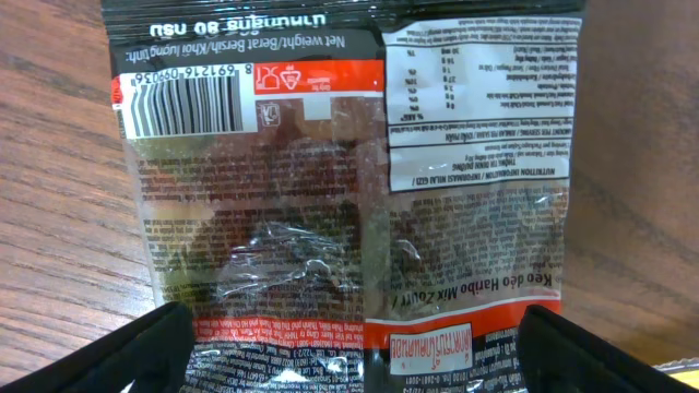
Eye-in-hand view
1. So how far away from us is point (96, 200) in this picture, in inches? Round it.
4 in
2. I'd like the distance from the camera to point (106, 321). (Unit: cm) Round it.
10 cm
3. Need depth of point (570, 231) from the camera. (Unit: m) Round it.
0.11 m
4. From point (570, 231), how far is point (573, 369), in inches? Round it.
2 in
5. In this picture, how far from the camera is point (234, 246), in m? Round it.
0.09 m
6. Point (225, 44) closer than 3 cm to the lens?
No
